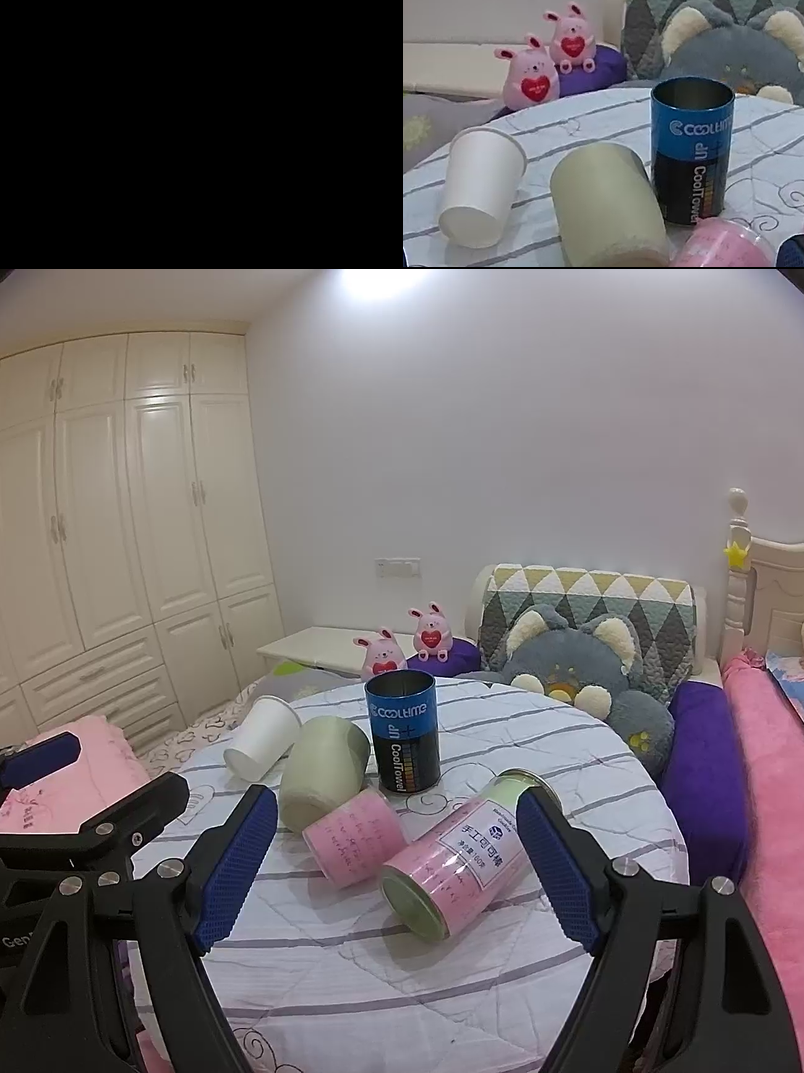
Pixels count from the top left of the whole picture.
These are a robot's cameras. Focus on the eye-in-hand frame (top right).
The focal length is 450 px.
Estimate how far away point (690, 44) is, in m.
1.043
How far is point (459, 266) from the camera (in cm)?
33.2
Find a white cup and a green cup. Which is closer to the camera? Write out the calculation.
White cup: pixel (482, 187), depth ≈ 34.7 cm
Green cup: pixel (609, 220), depth ≈ 28.8 cm
Depths: 28.8 < 34.7
Answer: green cup
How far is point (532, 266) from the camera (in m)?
0.331
